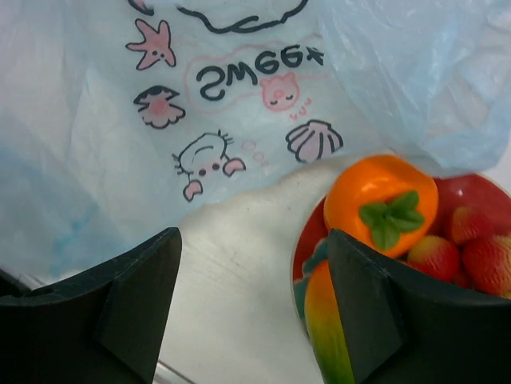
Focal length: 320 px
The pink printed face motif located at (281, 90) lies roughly 19 cm from the fingertips.
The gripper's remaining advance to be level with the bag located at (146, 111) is 17 cm.
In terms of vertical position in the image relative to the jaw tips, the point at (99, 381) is further down.
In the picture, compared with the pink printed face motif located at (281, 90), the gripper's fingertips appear lower.
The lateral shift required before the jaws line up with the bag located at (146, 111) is 10 cm to the left.
